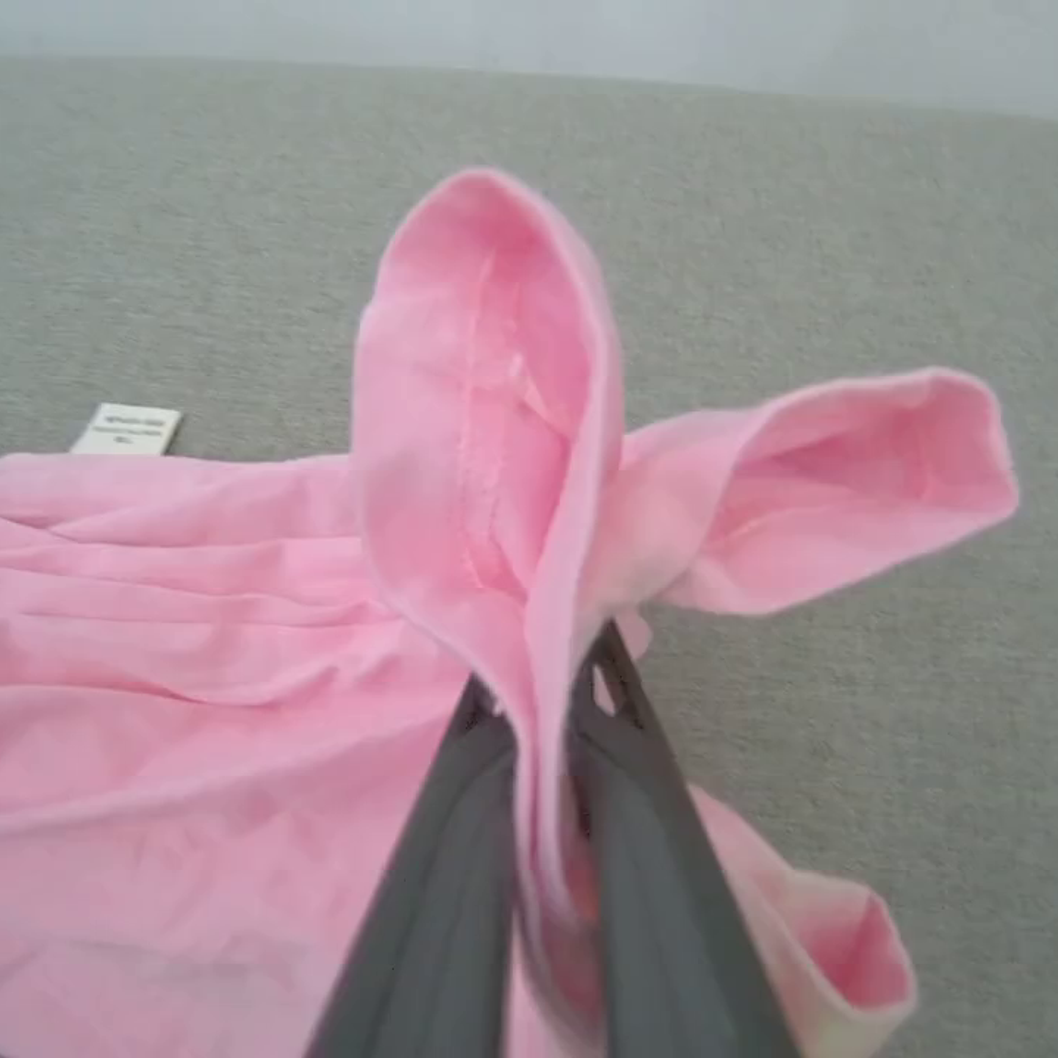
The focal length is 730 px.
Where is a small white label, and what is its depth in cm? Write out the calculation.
Location: (131, 431)
Edge pixels: (86, 428), (174, 430)
Span in the image = √((174 - 86)² + (430 - 428)²) = 88 px
Physical span ≈ 2.9 cm
Depth = focal length × physical span / span in the image = 730 × 2.9 / 88 = 24.1 cm
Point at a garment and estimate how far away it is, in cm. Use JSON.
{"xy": [40, 688], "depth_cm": 17.3}
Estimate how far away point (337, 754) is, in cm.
17.1
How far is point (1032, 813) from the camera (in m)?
0.191
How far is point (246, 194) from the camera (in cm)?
28.9
